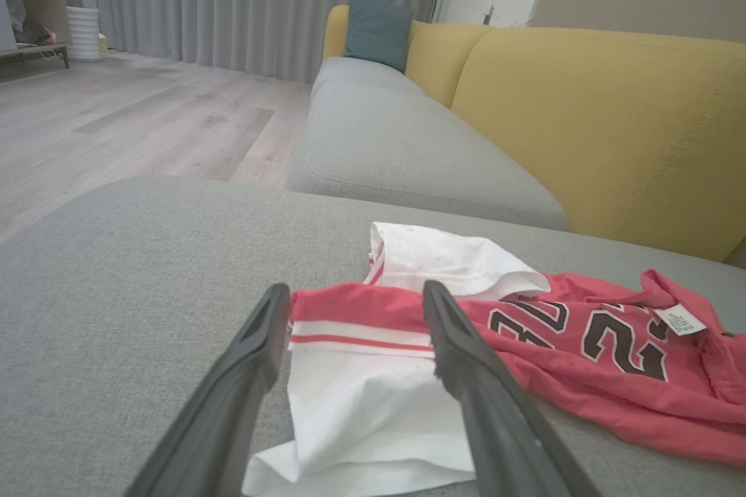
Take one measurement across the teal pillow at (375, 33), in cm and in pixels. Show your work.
True size ≈ 42.9 cm
Edge pixels: (347, 29), (408, 38)
Size in pixels = √((408 - 347)² + (38 - 29)²) = 62 px
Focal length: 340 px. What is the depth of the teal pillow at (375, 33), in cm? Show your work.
Distance from the camera = focal length · true size / size in pixels = 340 · 42.9 / 62 = 235.3 cm
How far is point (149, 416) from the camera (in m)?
0.172
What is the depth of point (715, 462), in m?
0.199
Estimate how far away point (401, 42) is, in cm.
235.6
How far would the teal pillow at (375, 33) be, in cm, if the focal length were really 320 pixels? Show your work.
Distance from the camera = focal length · true size / size in pixels = 320 · 42.9 / 62 = 221.4 cm
